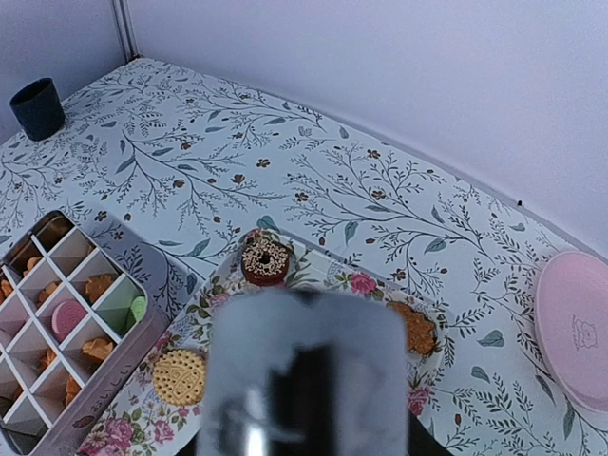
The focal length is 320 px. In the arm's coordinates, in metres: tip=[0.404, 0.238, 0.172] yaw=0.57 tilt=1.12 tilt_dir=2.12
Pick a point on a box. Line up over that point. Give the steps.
Box: at (66, 429)
Where the gripper would land: (299, 425)
Error right in the image ≈ -0.175 m
Error up in the image ≈ -0.032 m
Image right, in the arm's axes = (cos(yaw), sin(yaw)) = (cos(0.57), sin(0.57)) = (0.842, 0.540)
Image up, in the arm's axes = (-sin(yaw), cos(yaw)) = (-0.540, 0.842)
Move = error right * image right + error up * image up = -0.175 * (0.842, 0.540) + (-0.032) * (-0.540, 0.842) = (-0.130, -0.121) m
New position = tip + move = (0.404, 0.238) + (-0.130, -0.121) = (0.274, 0.117) m
Length of the move = sqrt((-0.130)^2 + (-0.121)^2) = 0.178 m
Lined up before the move (within 0.02 m)? 0.178 >= 0.02, so no
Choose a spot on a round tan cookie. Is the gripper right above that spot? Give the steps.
Round tan cookie: at (180, 368)
Where the gripper would land: (299, 425)
Error right in the image ≈ -0.095 m
Error up in the image ≈ 0.039 m
Image right, in the arm's axes = (cos(yaw), sin(yaw)) = (cos(0.57), sin(0.57)) = (0.842, 0.540)
Image up, in the arm's axes = (-sin(yaw), cos(yaw)) = (-0.540, 0.842)
Move = error right * image right + error up * image up = -0.095 * (0.842, 0.540) + 0.039 * (-0.540, 0.842) = (-0.101, -0.018) m
New position = tip + move = (0.404, 0.238) + (-0.101, -0.018) = (0.303, 0.220) m
Length of the move = sqrt((-0.101)^2 + (-0.018)^2) = 0.103 m
Lined up (within 0.02 m)? 0.103 >= 0.02, so no
